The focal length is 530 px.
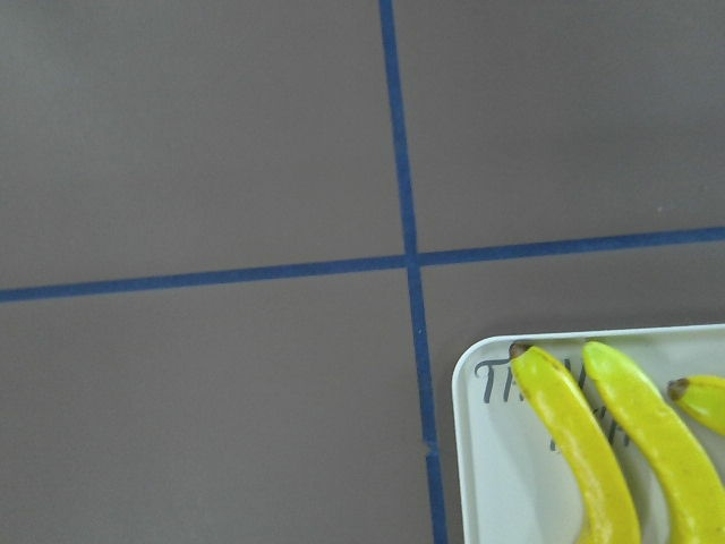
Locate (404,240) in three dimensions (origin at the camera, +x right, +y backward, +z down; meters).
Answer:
(0.030, -0.381, -0.025)

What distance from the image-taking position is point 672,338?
0.365 m

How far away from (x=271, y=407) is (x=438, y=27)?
0.991 ft

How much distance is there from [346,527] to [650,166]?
1.100ft

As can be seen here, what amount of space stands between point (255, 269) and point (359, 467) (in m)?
0.162

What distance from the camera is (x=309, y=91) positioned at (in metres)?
0.388

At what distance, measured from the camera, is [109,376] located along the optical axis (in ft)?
1.295

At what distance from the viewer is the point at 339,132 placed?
0.386 metres

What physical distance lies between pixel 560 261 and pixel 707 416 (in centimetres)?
13.6

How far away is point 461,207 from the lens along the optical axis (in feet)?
1.240

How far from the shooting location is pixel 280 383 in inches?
15.16

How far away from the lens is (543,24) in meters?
0.377

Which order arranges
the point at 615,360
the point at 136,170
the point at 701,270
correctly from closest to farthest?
the point at 615,360, the point at 701,270, the point at 136,170

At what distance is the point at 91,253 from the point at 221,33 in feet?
0.632

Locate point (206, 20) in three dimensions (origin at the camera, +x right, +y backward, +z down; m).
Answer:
(-0.118, -0.396, -0.191)

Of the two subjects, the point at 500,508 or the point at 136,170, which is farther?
the point at 136,170

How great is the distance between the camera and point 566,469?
0.369m

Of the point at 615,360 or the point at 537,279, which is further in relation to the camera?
the point at 537,279

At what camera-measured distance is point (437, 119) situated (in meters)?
0.381

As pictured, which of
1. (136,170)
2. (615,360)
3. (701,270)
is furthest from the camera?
(136,170)

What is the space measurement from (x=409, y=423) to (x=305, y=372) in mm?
83

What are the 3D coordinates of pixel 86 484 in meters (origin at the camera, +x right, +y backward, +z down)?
(-0.207, -0.394, 0.157)
